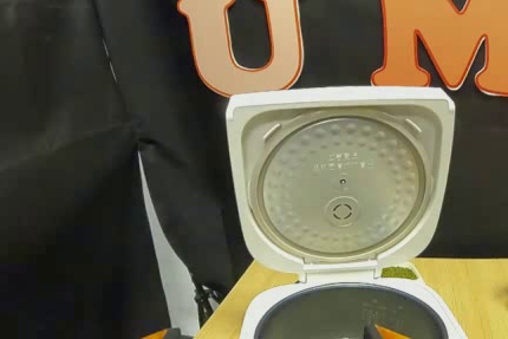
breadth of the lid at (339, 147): 24 cm.
